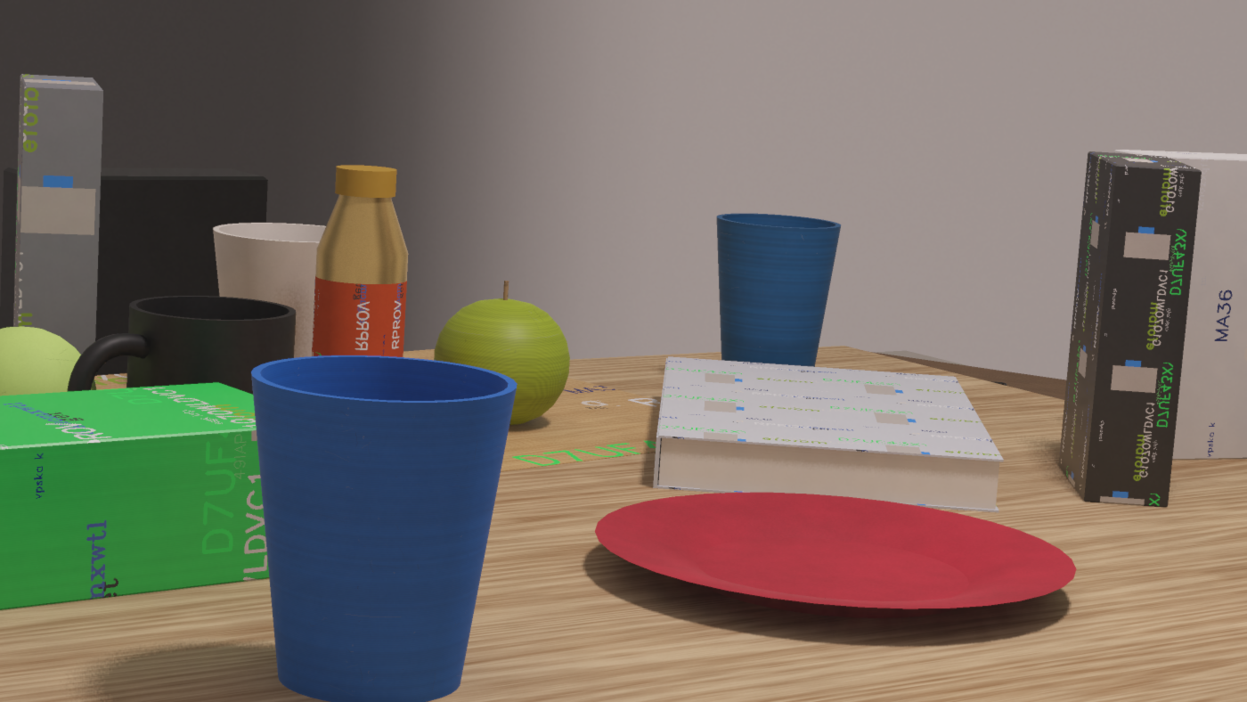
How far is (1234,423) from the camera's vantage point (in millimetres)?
1349

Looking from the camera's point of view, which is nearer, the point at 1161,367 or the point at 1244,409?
the point at 1161,367

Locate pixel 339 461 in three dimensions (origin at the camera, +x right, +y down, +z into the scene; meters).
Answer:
(-0.090, 0.035, 0.794)

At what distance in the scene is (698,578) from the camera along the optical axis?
96.1cm

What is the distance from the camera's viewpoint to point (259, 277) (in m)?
1.290

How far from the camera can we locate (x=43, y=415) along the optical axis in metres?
0.951

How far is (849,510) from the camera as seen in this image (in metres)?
1.105

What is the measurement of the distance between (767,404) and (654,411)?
0.117m

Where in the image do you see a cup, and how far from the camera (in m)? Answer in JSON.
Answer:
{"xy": [377, 518], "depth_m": 0.798}

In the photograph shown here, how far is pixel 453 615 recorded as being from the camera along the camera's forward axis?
0.823 meters

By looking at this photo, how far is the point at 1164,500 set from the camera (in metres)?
1.213

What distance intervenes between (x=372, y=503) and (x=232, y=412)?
0.200 metres

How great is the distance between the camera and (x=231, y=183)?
9.835ft

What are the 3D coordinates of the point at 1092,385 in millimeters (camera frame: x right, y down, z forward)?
(228, 17, 1212)

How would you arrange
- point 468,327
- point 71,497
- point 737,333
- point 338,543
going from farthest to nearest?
point 737,333, point 468,327, point 71,497, point 338,543

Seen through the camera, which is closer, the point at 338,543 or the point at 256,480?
the point at 338,543

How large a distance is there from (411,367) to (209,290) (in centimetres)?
217.7

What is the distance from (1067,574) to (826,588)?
98 mm

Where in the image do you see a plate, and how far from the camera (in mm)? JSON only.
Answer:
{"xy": [835, 553], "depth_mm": 1055}
